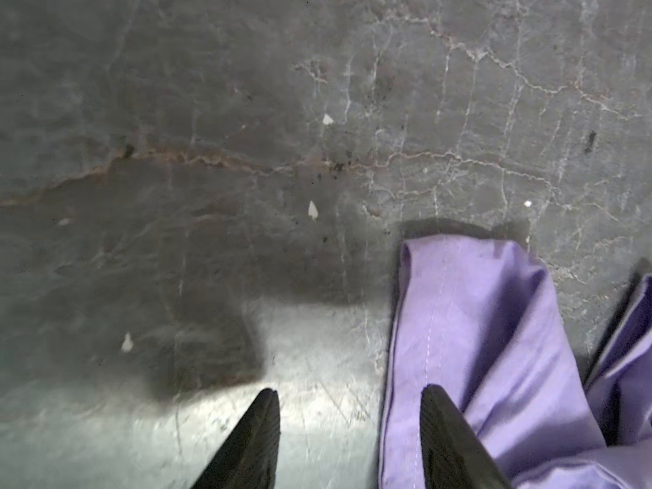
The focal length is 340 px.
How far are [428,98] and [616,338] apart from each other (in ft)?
0.52

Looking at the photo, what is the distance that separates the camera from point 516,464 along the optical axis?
14.3 centimetres

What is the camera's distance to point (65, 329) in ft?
0.29

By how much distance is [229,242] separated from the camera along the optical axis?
94mm

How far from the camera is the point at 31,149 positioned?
0.08m

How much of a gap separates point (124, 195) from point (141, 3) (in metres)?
0.04

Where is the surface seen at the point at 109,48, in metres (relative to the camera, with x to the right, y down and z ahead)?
(-0.047, -0.040, 0.075)

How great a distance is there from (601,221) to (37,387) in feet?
0.67

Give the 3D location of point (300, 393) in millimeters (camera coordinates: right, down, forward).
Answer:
(-8, 45, 114)

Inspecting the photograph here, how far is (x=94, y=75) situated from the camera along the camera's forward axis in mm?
75

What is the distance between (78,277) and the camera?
85 millimetres

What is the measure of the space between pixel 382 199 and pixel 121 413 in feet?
0.30

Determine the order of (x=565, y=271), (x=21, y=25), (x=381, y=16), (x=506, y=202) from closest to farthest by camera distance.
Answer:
(x=21, y=25), (x=381, y=16), (x=506, y=202), (x=565, y=271)

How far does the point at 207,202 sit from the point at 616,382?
216 mm

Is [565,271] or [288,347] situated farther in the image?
[565,271]

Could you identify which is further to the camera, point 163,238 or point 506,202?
point 506,202

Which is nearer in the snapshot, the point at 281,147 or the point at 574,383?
the point at 281,147

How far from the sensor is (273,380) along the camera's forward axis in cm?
10.9

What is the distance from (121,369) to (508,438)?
0.466 ft

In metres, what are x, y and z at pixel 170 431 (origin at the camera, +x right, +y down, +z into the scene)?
(-0.043, 0.049, 0.103)

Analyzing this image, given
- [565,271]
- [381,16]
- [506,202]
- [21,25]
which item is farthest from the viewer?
[565,271]

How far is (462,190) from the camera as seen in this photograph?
11.4 cm

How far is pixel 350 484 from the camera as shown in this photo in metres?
0.13
